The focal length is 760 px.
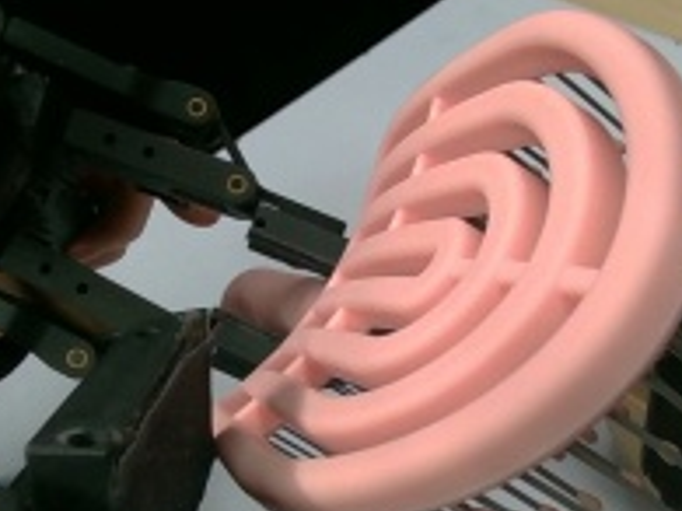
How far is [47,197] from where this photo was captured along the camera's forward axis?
0.202 meters

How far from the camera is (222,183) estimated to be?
200 millimetres

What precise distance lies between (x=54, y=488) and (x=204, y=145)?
0.147 m

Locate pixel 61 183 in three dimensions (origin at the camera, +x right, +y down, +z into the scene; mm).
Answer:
(-75, -19, 207)

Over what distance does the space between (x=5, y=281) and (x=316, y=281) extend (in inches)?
3.09

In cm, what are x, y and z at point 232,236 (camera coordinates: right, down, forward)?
(-7.3, -1.2, 51.7)

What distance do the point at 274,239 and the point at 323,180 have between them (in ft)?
1.085

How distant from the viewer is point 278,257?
0.205 metres

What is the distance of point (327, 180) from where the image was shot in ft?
1.712

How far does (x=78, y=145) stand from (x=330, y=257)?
0.231ft

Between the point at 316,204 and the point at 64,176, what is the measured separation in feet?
1.012

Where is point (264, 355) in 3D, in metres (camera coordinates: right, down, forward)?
(-0.019, 0.025, 0.187)

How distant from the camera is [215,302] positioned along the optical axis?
477 mm

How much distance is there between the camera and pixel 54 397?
471 millimetres

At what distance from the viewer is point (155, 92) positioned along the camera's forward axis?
0.670ft

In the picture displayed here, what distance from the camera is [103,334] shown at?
7.45 inches

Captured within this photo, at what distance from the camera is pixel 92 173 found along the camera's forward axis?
206 millimetres
